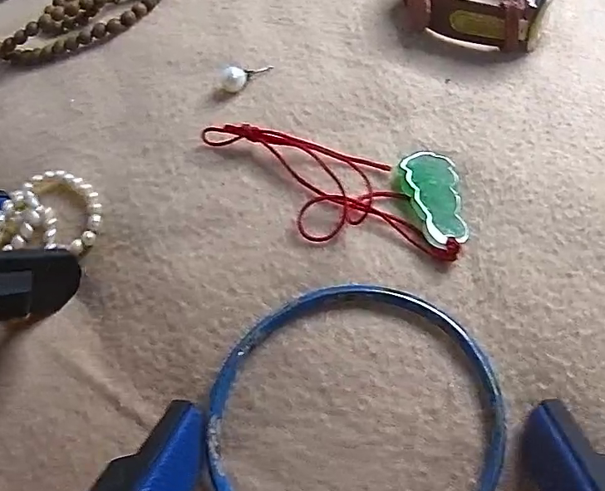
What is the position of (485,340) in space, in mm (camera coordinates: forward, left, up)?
(118, -45, -23)

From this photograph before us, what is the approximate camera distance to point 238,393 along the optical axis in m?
0.119

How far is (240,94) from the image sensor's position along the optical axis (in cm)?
16.5

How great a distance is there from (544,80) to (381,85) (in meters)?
0.059

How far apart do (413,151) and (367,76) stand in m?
0.036

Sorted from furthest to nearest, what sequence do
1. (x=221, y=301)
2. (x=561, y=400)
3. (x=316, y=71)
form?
(x=316, y=71) > (x=221, y=301) > (x=561, y=400)

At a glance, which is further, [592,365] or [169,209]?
[169,209]

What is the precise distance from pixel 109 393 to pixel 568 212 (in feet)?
0.445

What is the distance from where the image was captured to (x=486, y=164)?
0.143m

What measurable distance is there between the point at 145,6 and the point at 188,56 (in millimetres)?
45

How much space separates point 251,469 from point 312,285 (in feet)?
0.159

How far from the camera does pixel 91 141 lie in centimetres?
16.4

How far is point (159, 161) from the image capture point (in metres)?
0.156

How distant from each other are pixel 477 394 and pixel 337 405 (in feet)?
0.110

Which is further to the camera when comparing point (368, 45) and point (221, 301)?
point (368, 45)

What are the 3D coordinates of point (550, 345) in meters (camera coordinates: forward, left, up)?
(0.116, -0.062, -0.025)

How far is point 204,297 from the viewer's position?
0.132 metres

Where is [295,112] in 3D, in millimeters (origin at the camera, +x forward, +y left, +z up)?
(159, 3, 42)

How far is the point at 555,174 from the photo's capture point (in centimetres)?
13.9

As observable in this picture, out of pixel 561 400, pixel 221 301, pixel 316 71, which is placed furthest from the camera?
pixel 316 71

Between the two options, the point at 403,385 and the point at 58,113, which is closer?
the point at 403,385

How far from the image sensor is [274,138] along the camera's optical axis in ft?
0.493

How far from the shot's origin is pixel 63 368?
0.417ft
